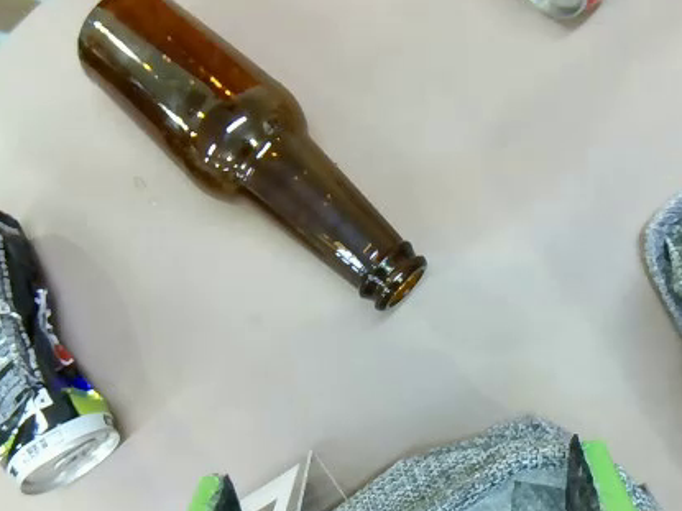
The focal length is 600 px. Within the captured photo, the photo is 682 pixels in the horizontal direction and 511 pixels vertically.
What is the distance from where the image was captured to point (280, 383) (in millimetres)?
250

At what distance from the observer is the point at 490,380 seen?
232 millimetres

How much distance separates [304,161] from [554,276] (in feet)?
0.364

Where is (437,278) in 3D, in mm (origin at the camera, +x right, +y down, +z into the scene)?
(40, 9, 244)

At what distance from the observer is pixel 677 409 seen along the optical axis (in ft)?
0.696

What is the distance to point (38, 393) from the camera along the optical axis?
23.1cm

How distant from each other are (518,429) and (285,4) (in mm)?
231

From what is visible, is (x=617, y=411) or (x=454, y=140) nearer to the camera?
(x=617, y=411)

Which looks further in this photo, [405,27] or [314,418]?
[405,27]

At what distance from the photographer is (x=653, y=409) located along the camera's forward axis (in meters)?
0.215

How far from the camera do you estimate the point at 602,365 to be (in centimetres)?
22.3

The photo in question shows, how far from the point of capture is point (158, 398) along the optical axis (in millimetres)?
261

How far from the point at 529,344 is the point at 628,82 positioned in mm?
129

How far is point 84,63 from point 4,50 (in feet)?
0.412

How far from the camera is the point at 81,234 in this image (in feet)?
0.939

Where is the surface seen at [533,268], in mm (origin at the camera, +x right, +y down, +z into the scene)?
(79, 5, 237)

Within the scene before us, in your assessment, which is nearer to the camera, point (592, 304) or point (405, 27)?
point (592, 304)
